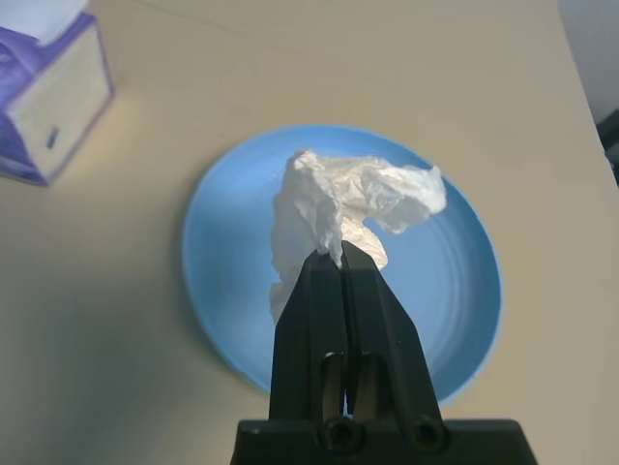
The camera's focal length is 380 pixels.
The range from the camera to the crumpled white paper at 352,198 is 5.3 inches.
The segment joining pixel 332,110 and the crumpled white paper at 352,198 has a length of 8.5 inches.
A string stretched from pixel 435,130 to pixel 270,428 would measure 13.0 inches.
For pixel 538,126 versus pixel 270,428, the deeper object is pixel 538,126.
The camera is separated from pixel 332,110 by 12.9 inches.
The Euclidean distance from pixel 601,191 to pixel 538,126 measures 3.3 inches.
